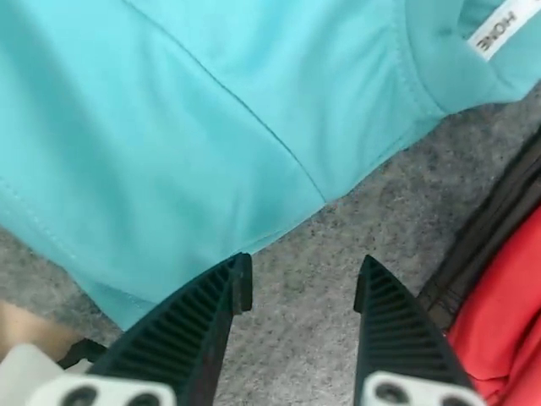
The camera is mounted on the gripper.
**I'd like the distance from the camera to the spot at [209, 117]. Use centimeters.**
13.4 centimeters

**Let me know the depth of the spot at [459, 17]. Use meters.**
0.139 meters

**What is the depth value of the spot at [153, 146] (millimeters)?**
134 millimeters

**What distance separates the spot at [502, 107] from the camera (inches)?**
6.1 inches

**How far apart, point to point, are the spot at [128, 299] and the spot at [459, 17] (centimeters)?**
16.4 centimeters

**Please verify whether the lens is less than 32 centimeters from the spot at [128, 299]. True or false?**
true

